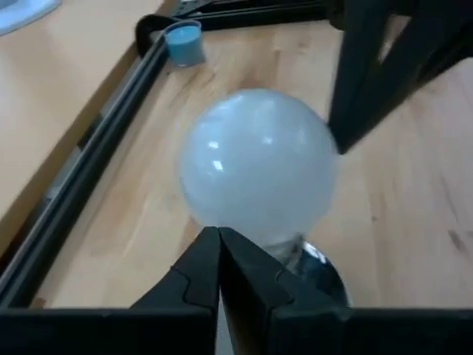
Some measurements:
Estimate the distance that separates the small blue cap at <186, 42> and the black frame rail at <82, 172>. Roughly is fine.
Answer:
23 centimetres.
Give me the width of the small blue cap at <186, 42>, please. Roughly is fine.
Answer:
5 centimetres.
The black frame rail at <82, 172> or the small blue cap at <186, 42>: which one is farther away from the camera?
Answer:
The small blue cap.
